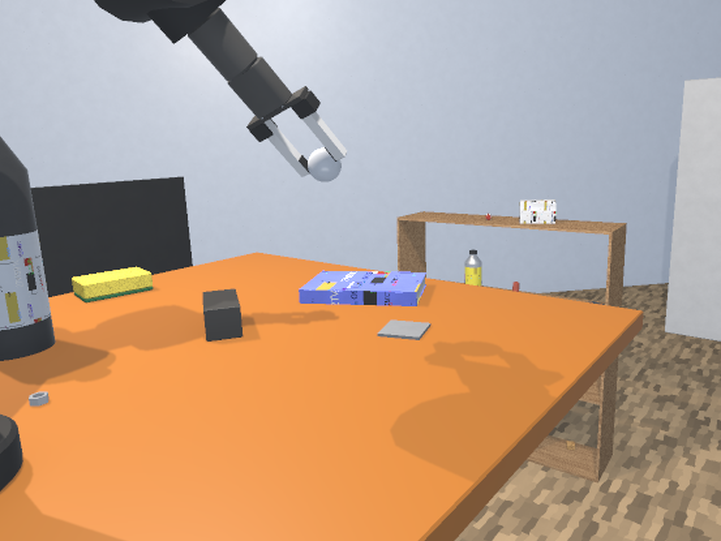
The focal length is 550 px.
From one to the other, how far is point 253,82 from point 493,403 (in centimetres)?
43.3

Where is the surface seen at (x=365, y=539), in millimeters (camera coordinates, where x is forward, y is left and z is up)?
(368, -4, -177)

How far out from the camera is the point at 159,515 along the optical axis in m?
0.41

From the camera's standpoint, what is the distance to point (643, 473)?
76.83 inches

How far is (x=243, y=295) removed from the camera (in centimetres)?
97.7

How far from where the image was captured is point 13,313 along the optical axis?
0.72 meters

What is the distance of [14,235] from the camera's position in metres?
0.70

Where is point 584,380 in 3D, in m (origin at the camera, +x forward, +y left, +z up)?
(0.604, -0.252, -0.123)

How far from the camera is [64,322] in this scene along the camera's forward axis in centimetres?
86.7

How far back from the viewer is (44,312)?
0.75 meters

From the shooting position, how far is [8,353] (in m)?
0.72

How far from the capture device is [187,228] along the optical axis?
1.55m

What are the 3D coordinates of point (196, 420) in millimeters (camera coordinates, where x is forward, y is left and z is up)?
(541, 156, -143)
